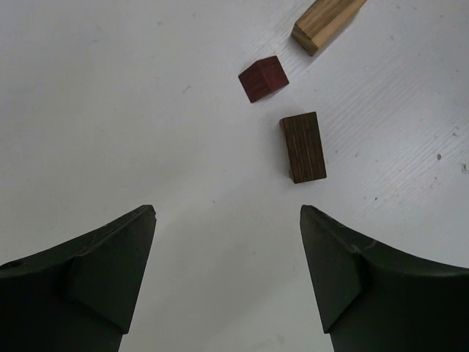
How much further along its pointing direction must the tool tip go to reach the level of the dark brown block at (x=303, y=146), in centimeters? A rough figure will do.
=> Roughly 10 cm.
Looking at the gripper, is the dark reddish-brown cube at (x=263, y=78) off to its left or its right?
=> Right.
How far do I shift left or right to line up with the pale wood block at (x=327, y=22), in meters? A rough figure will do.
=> Right: 0.08 m.
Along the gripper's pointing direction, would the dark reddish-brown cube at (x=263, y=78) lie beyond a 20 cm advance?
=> No.
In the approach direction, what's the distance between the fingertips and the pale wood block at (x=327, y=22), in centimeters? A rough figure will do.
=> Roughly 17 cm.
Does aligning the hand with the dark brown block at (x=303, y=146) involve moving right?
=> Yes.
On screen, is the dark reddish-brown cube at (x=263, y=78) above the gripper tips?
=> Yes.
